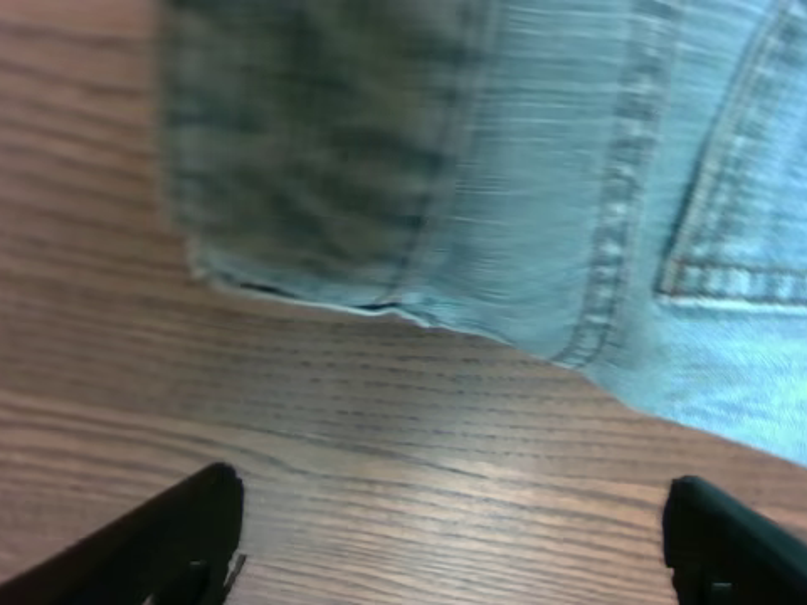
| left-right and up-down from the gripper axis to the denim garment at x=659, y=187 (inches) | 2.3 right / 1.3 up |
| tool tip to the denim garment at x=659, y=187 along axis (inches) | 3.4 |
